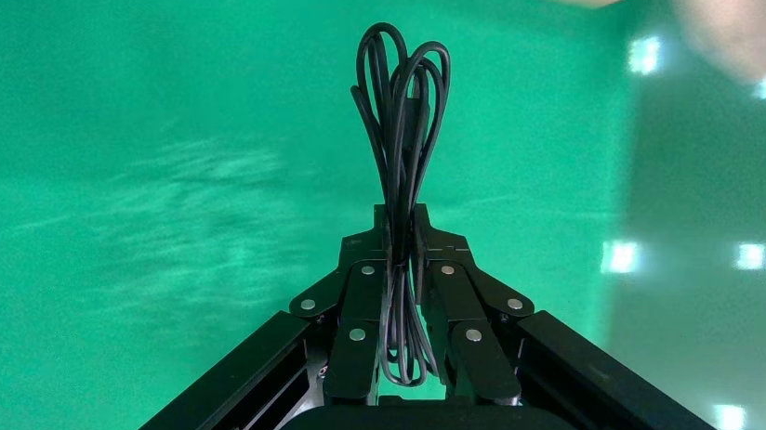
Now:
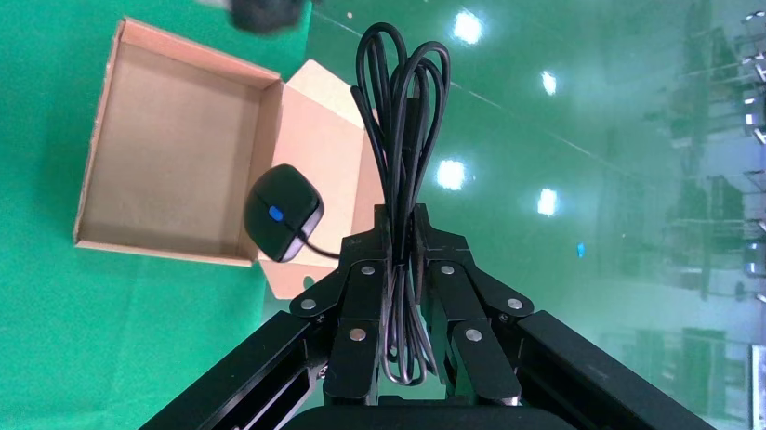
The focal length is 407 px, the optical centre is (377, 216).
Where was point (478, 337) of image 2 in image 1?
on the gripper
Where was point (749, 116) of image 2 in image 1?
out of view
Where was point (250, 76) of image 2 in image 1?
out of view
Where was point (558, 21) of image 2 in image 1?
out of view
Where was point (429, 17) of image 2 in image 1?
out of view
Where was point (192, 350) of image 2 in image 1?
[536, 136]
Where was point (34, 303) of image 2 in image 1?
[357, 39]
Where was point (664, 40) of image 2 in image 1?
out of view
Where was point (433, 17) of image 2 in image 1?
out of view
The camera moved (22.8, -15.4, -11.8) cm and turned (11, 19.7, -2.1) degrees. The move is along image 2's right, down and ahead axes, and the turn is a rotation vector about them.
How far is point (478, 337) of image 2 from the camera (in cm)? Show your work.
Match in image 1: it moves with the camera, so can't triangulate
Estimated depth ≈ 8.8 cm
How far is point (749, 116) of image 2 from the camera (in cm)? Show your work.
Match in image 1: out of view, so can't triangulate
Estimated depth ≈ 204.9 cm
